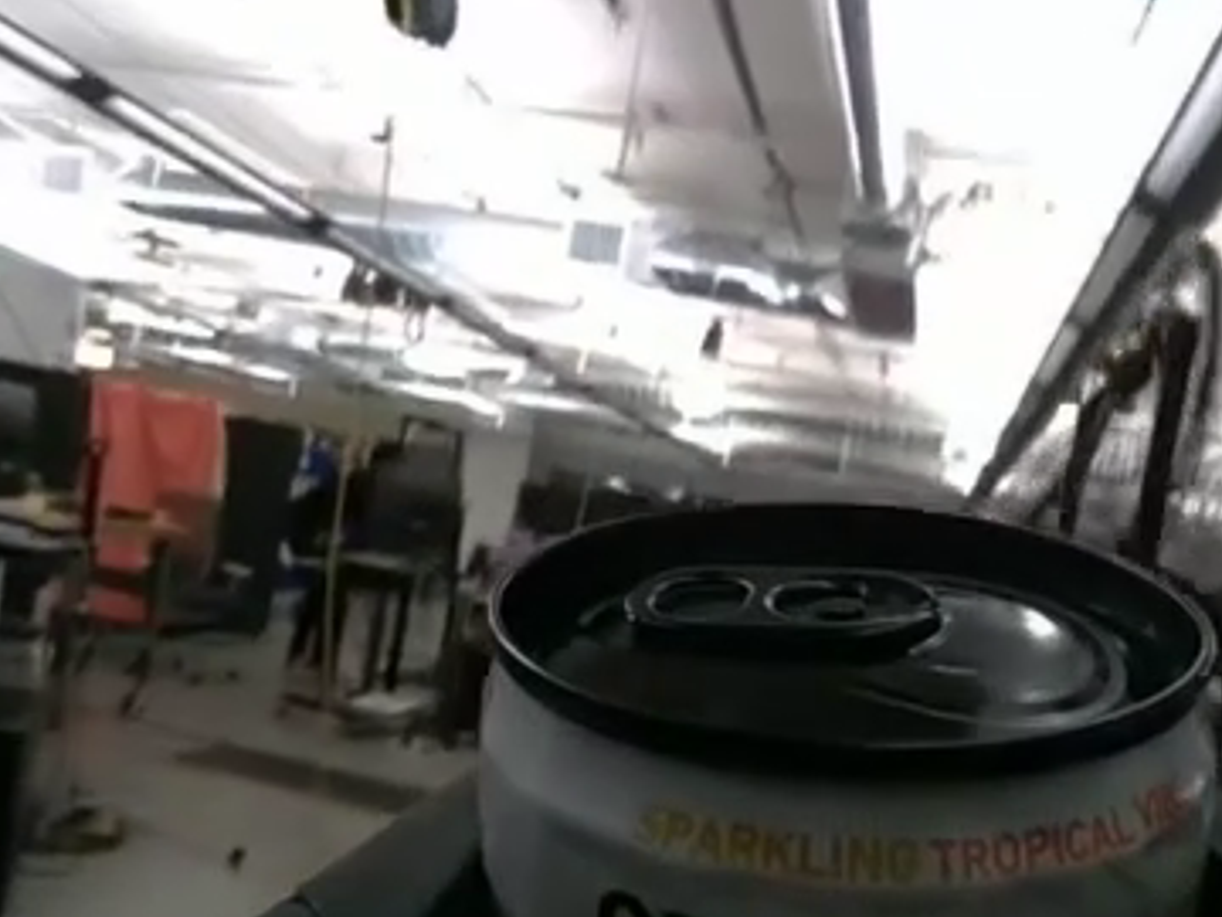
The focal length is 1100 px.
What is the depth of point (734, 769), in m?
0.069
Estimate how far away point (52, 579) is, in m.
4.170
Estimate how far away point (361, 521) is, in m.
5.706
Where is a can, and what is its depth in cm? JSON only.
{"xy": [846, 738], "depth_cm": 6.9}
